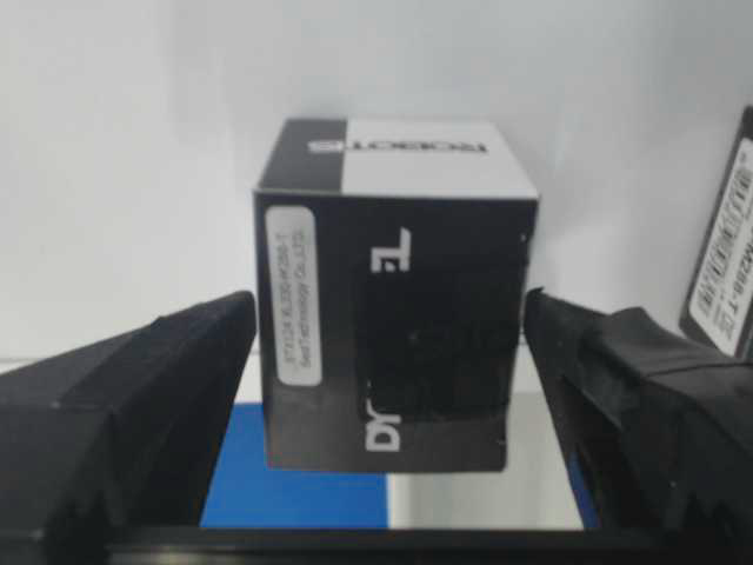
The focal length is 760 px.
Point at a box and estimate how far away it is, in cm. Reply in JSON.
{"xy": [395, 224], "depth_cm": 13.1}
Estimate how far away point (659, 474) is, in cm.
10.2
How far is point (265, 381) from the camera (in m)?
0.14
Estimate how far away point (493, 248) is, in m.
0.13
